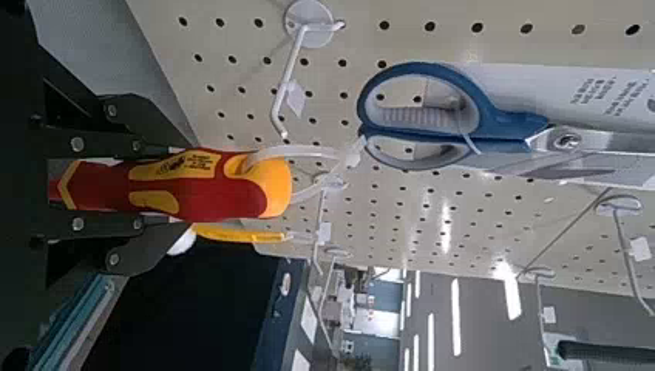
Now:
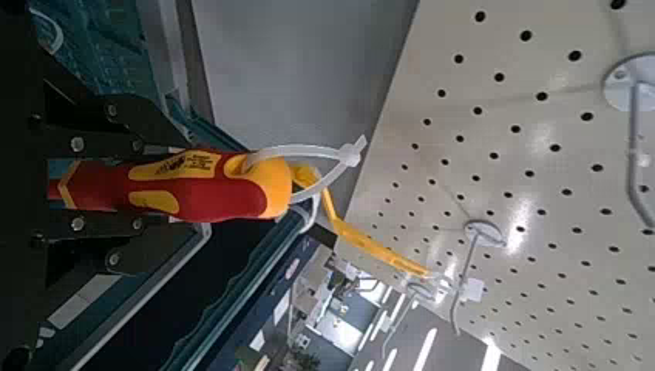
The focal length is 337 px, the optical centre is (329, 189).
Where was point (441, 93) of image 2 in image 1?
[210, 88]
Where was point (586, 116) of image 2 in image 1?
[303, 62]
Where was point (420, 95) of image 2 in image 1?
[199, 96]
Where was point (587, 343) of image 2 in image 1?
[466, 233]
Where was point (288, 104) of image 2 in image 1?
hidden
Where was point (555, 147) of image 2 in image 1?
[308, 93]
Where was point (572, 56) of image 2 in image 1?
[258, 23]
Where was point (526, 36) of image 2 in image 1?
[220, 22]
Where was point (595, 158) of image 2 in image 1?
[336, 89]
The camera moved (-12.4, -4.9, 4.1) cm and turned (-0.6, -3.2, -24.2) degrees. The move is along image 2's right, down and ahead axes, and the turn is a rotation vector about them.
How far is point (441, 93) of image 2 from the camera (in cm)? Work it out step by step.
In image 1: (210, 88)
Lens distortion: small
Without the rotation = (210, 88) rotated by (0.6, 3.2, 24.2) degrees = (281, 50)
Parallax in x = 281 - 441 = -160 px
Pixels from centre = 281 - 329 = -48 px
Depth = (focal length · move right - pixels from centre · move ahead) / parallax = (337 · (-12.4) - (-48) · 4.1) / (-160) = (-4178.8 - (-196.8)) / (-160) = -3982 / (-160) = 24.9 cm
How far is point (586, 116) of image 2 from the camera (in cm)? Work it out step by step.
In image 1: (303, 62)
Lens distortion: small
Without the rotation = (303, 62) rotated by (0.6, 3.2, 24.2) degrees = (377, 62)
Parallax in x = 377 - 586 = -209 px
Pixels from centre = 377 - 329 = 48 px
Depth = (focal length · move right - pixels from centre · move ahead) / parallax = (337 · (-12.4) - 48 · 4.1) / (-209) = (-4178.8 - 196.8) / (-209) = -4375.6 / (-209) = 20.9 cm
